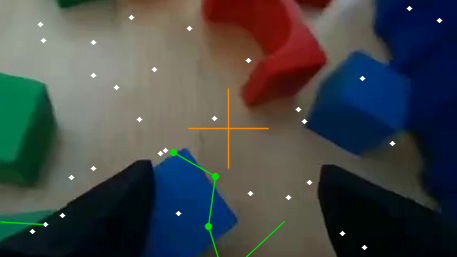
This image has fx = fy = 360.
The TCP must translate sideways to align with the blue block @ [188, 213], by 1.4 cm left.
